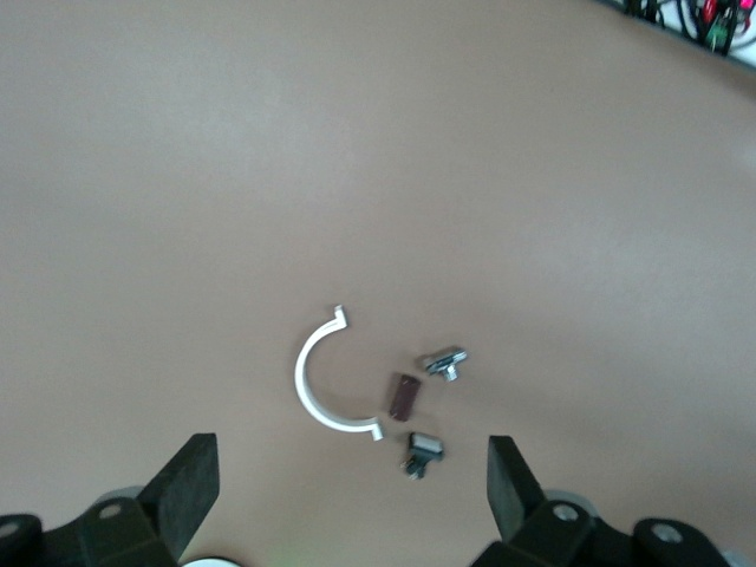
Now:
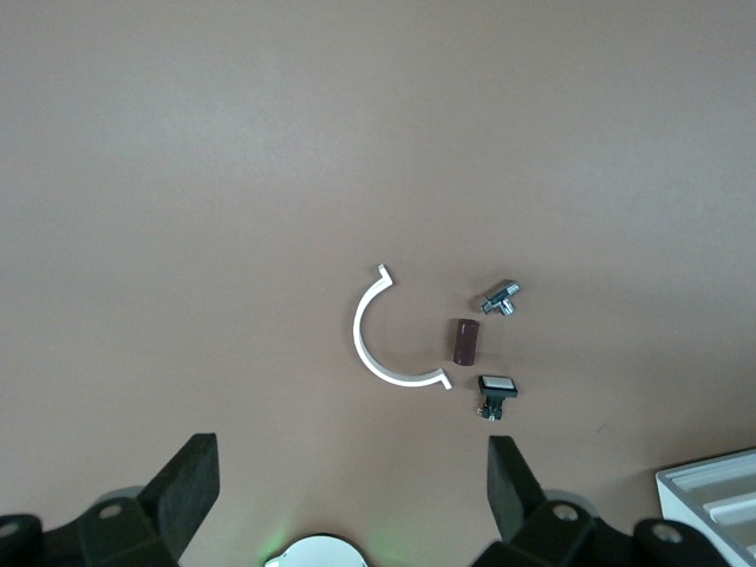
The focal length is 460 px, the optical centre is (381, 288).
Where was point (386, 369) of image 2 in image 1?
[322, 408]
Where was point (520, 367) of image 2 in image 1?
[451, 432]
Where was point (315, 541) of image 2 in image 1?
[210, 563]
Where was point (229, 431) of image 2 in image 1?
[149, 437]
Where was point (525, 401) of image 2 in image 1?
[448, 465]
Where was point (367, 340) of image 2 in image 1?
[309, 376]
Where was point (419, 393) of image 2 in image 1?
[349, 439]
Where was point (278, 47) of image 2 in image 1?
[285, 75]
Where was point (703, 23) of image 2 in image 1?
[680, 153]
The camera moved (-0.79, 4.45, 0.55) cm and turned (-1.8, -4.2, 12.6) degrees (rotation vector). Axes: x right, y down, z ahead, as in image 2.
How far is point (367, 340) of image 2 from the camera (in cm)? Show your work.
Same point in image 1: (309, 376)
Lens distortion: small
Corrected for the turn = (309, 376) rotated by (1.8, 4.2, -12.6) degrees = (362, 370)
Shift in y = 370 - 340 = 30 px
Pixels from centre = 370 - 288 = 82 px
Depth = (focal length * move down - pixels from centre * move ahead) / shift = (460 * 4.45 - 82 * 0.55) / 30 = (2047 - 45.1) / 30 = 2001.9 / 30 = 66.7 cm
